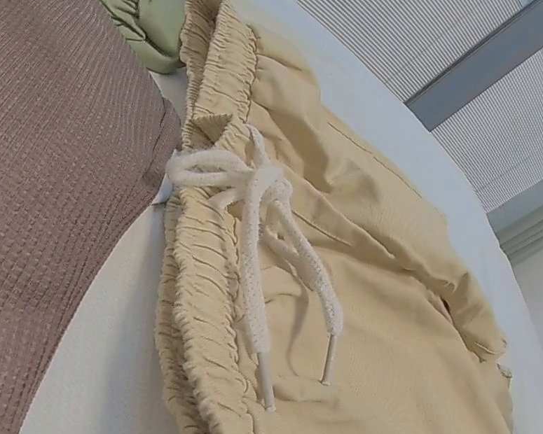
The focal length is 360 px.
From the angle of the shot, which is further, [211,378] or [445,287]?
[445,287]

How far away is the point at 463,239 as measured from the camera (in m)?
0.622

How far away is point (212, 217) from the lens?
5.32 inches

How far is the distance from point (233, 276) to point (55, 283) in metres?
0.059

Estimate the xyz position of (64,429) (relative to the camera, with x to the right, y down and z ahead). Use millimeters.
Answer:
(-59, 59, 81)

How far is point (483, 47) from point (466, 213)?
86.5 cm

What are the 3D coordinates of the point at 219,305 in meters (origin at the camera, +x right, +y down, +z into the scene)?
(-0.016, 0.028, 0.112)

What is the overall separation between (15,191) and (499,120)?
1782mm

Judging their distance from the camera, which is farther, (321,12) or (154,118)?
(321,12)

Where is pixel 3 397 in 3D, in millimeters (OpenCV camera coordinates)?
(-67, 43, 68)

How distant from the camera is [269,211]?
0.491 feet

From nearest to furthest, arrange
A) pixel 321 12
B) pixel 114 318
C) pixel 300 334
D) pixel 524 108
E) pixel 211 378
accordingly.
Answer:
pixel 211 378
pixel 114 318
pixel 300 334
pixel 321 12
pixel 524 108

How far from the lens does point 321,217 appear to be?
0.637 ft

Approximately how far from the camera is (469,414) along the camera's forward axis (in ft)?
0.865

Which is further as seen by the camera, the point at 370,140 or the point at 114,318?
the point at 370,140

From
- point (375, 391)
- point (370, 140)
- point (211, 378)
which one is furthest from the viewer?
point (370, 140)

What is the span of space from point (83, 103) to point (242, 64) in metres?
0.095

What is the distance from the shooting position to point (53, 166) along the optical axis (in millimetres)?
103

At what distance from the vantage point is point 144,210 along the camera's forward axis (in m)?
0.139

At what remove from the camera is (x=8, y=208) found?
86 mm

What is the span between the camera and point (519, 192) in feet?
5.640

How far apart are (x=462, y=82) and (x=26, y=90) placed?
1.572 meters

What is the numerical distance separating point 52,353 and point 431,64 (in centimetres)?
162.7
